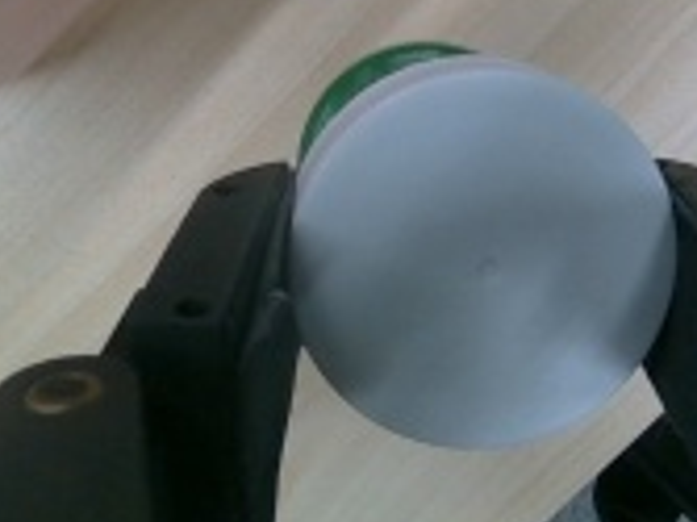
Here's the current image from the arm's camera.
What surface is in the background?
Light wood-grain surface
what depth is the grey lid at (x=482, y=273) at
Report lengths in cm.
8.3
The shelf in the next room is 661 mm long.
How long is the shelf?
661 mm
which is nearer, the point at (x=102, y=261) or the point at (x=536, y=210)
point at (x=536, y=210)
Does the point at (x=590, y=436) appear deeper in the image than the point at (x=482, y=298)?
yes
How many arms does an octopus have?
An octopus has eight arms.
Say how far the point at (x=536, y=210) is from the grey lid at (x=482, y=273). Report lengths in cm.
0.8
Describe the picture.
A black gripper holds a round object with a pale grey circular top and a bit of green behind it, above a light wood-grain surface.
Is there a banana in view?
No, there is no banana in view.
